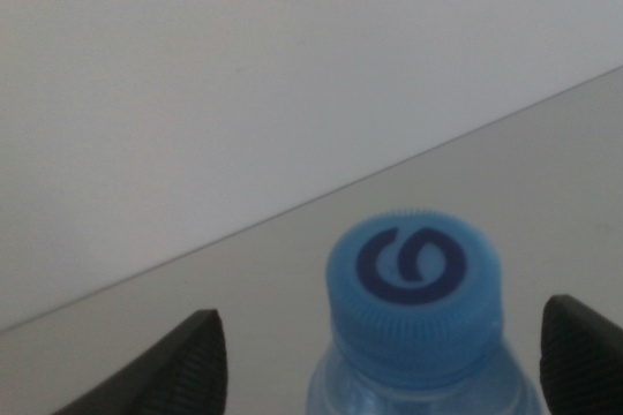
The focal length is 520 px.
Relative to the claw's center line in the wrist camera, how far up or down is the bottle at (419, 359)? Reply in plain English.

Measured in the wrist cam image, the bottle at (419, 359)'s vertical distance from the end effector's aim line is 9.7cm down.

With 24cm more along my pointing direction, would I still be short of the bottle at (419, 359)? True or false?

False

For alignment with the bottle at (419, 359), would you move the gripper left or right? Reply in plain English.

With the gripper as reference, the bottle at (419, 359) sits to the right.

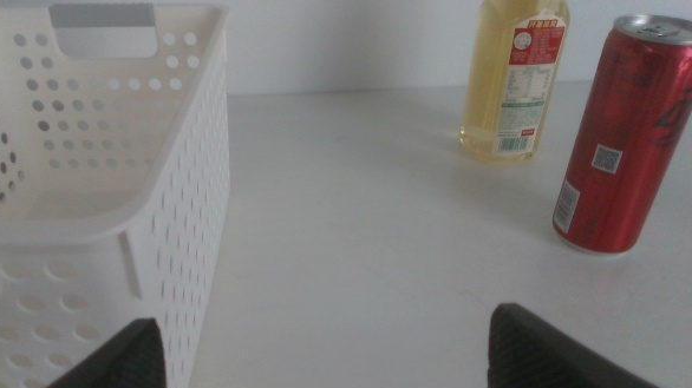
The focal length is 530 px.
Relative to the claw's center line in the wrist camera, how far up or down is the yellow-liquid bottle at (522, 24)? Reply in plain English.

Measured in the wrist cam image, the yellow-liquid bottle at (522, 24)'s vertical distance from the end effector's aim line is 5.4cm up.

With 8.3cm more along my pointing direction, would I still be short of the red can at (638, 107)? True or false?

True

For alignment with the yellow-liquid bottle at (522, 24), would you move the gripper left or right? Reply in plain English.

With the gripper as reference, the yellow-liquid bottle at (522, 24) sits to the right.

